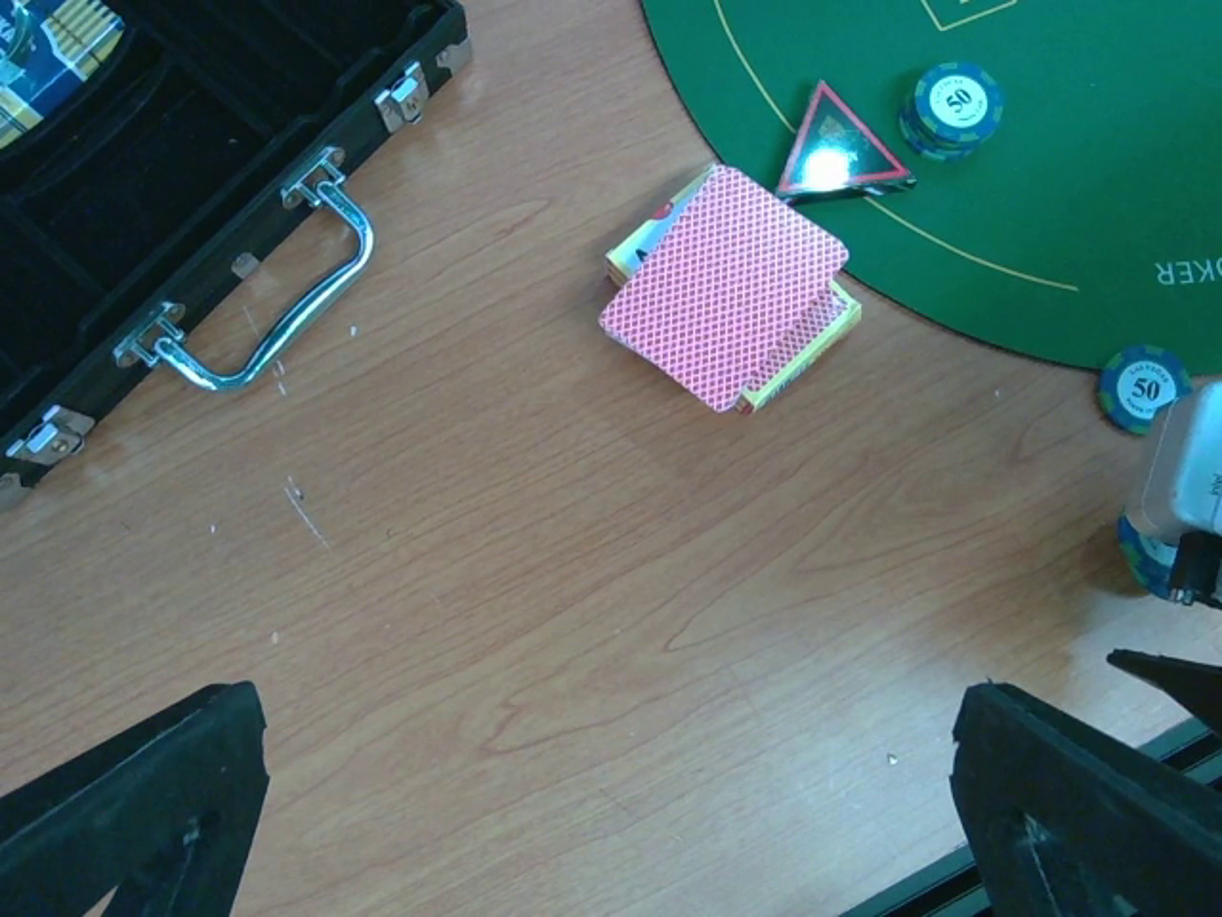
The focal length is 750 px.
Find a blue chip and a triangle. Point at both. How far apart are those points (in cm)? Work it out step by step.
Blue chip: at (1142, 381), depth ≈ 32.5 cm
Triangle: at (837, 157), depth ≈ 33.7 cm
Offset in the image plane ≈ 16.6 cm
Depth offset = 33.7 - 32.5 = 1.2 cm
Total distance = √(offset in the image plane² + depth offset²) = √(16.6² + 1.2²) = 16.6 cm
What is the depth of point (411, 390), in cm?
32.8
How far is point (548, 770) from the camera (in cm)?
30.1
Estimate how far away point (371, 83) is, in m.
0.320
